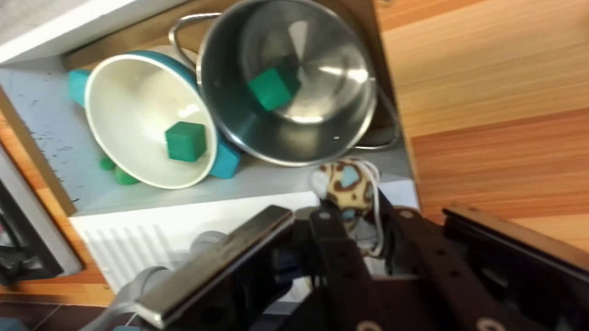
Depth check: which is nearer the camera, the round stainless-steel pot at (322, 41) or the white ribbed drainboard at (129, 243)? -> round stainless-steel pot
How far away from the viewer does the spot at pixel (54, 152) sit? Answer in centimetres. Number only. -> 33.0
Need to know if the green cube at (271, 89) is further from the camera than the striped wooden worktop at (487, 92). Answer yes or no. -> yes
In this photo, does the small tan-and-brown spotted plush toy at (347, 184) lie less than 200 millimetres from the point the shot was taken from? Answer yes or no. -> yes
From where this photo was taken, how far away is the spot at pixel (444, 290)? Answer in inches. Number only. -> 3.2
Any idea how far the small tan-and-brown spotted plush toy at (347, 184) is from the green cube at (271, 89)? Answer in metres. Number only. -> 0.152
